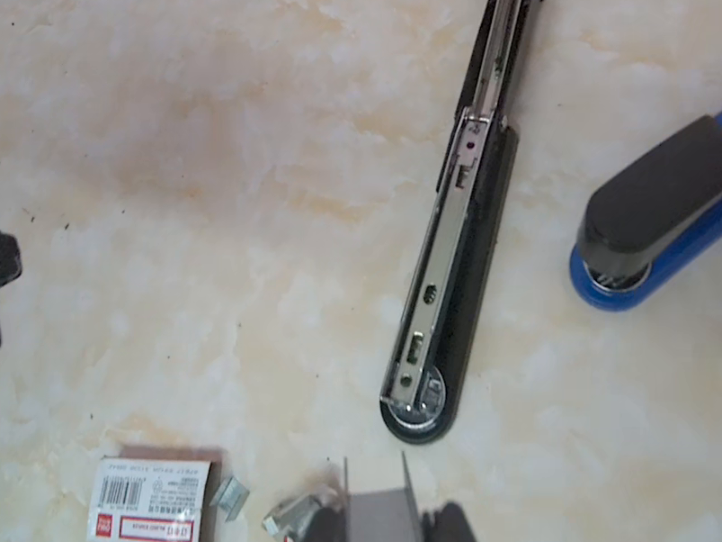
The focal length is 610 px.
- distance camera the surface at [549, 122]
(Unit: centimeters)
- 30.2 cm.
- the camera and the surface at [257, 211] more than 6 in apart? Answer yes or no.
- Yes.
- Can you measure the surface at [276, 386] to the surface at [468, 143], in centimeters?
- 15.4 cm.
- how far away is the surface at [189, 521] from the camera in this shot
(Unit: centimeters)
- 31.5 cm.
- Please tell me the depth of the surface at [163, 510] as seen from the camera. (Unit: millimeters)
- 321 mm.
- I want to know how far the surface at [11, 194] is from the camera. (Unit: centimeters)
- 44.5 cm.
